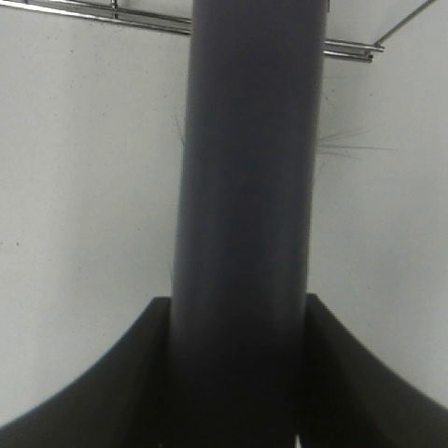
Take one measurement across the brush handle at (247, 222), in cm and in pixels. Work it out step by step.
True size ≈ 2.8 cm
Endpoints: (178, 218), (309, 227)
Apparent size = √((309 - 178)² + (227 - 218)²) = 131 px
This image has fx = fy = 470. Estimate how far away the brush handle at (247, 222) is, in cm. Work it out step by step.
Distance from the camera = focal length × true size / apparent size = 470 × 2.8 / 131 = 10.0 cm
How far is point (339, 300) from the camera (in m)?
0.22
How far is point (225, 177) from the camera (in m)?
0.09
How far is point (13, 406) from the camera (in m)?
0.20
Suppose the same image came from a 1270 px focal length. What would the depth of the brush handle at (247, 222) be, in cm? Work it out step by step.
Distance from the camera = focal length × true size / apparent size = 1270 × 2.8 / 131 = 27.1 cm
